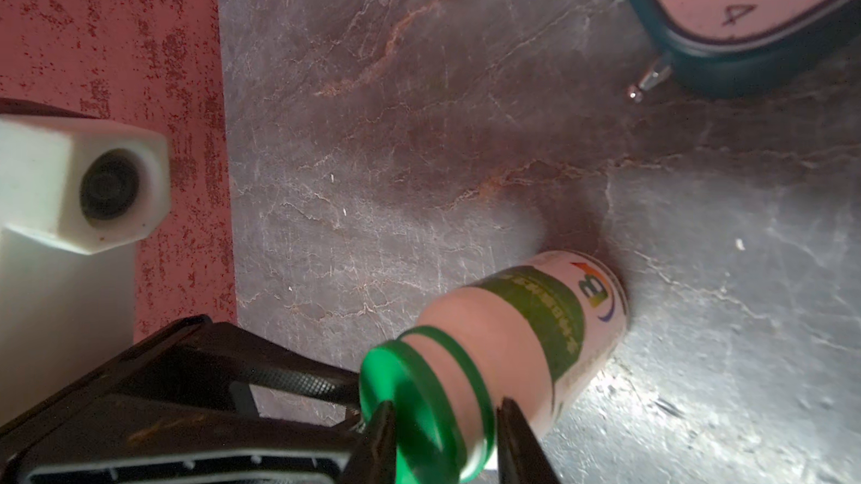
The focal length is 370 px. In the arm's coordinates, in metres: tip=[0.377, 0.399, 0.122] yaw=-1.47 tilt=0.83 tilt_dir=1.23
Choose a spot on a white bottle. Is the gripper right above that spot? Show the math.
White bottle: pixel (520, 336)
Spot straight below the gripper: (439, 424)
Error right in the picture ≈ 0.004 m
Error up in the picture ≈ 0.014 m
Picture right, in the arm's axes = (cos(yaw), sin(yaw)) = (cos(-1.47), sin(-1.47)) = (0.101, -0.995)
Picture up, in the arm's axes = (-sin(yaw), cos(yaw)) = (0.995, 0.101)
Move = error right × picture right + error up × picture up = 0.004 × (0.101, -0.995) + 0.014 × (0.995, 0.101) = (0.014, -0.003) m
Goal = tip + move = (0.377, 0.399) + (0.014, -0.003) = (0.391, 0.396) m
Length of the move = √(0.014² + (-0.003)²) = 0.014 m
Lined up (within 0.02 m)? 0.014 < 0.02, so yes
